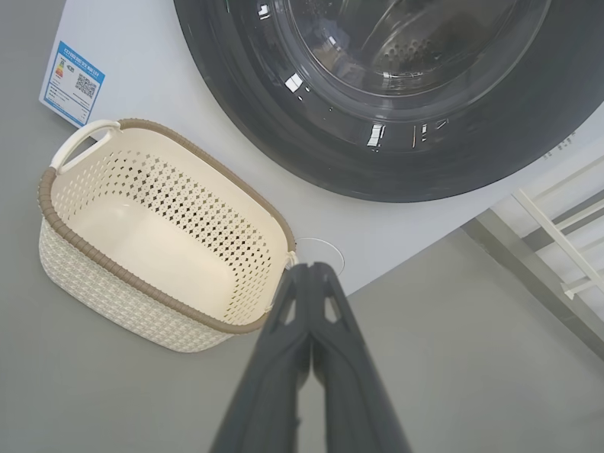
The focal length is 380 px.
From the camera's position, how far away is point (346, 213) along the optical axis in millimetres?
557

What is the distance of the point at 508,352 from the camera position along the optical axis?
108.8 cm

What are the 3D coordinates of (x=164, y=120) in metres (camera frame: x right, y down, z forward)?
(-0.187, -0.144, 0.513)

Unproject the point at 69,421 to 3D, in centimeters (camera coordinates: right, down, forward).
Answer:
(-23.3, 19.5, 38.7)

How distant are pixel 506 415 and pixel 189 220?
87.2cm

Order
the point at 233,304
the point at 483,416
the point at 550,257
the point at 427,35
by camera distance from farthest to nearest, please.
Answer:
the point at 550,257 > the point at 483,416 > the point at 233,304 > the point at 427,35

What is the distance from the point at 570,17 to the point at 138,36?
46.8 centimetres

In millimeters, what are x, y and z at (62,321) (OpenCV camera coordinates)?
(-268, 107, 432)

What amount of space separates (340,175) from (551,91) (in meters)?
0.245

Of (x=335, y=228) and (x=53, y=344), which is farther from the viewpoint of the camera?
(x=335, y=228)

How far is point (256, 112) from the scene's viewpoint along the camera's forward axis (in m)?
0.439

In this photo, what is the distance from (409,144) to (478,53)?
124mm

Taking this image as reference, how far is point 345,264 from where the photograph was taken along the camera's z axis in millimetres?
625

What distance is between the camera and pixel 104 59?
47.2 cm

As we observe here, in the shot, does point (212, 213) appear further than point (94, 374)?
Yes

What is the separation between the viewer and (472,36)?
15.41 inches

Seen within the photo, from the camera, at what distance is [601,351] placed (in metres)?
1.606

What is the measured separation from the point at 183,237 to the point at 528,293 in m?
1.472

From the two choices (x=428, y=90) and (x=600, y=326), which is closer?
(x=428, y=90)

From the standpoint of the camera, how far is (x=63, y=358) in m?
0.415

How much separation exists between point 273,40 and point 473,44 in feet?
0.740

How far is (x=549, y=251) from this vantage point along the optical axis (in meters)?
1.604

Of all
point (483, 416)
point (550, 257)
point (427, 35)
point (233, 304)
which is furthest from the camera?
point (550, 257)
